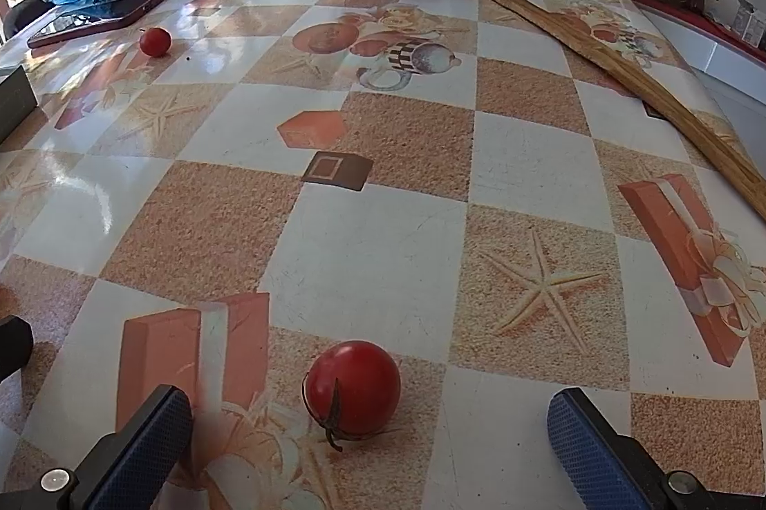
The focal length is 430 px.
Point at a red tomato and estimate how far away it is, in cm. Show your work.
Pixel: (353, 386)
Edges: (313, 416), (395, 363)
Apparent span = sqrt((395 - 313)^2 + (416 - 363)^2) = 98 px
True span ≈ 2.4 cm
Distance = focal length * true span / apparent span = 430 * 2.4 / 98 = 10.5 cm
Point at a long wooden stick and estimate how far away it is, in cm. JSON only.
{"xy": [618, 68], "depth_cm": 21.6}
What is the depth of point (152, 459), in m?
0.082
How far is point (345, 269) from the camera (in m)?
0.139
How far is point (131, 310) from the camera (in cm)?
12.9
